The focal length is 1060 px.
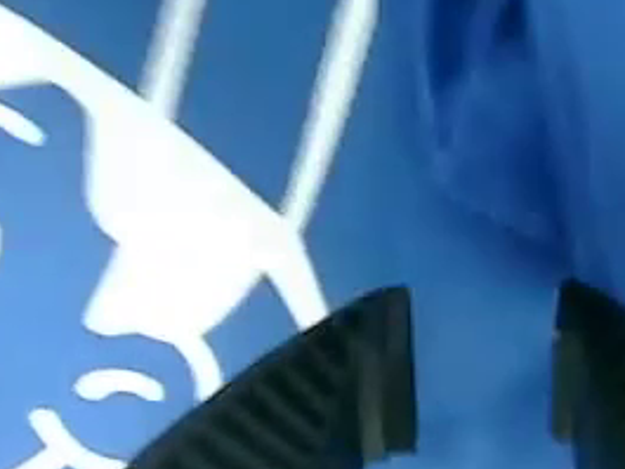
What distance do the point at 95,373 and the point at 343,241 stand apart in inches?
1.54

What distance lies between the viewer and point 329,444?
0.108 meters

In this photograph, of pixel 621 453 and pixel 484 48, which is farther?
pixel 484 48

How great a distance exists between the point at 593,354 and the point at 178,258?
0.055m

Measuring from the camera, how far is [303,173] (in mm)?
134

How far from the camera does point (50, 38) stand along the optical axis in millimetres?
132

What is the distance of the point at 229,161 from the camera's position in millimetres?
135

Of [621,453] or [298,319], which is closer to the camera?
[621,453]

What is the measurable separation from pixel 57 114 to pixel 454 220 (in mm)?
51

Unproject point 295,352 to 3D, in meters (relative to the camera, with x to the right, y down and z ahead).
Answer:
(-0.002, 0.013, 0.119)

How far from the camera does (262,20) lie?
5.04 inches

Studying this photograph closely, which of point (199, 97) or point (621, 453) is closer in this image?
point (621, 453)

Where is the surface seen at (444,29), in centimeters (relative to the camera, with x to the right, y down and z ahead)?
(1.6, -2.4, 12.5)

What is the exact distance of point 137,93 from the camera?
13.4cm

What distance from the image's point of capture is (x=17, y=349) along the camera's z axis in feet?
0.498

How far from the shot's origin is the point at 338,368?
117 millimetres

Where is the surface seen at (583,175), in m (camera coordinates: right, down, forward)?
(0.034, -0.007, 0.131)

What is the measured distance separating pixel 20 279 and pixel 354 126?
0.049 metres

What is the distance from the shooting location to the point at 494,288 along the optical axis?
13.8cm

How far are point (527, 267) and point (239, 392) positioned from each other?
1.75 inches

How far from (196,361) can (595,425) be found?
60mm
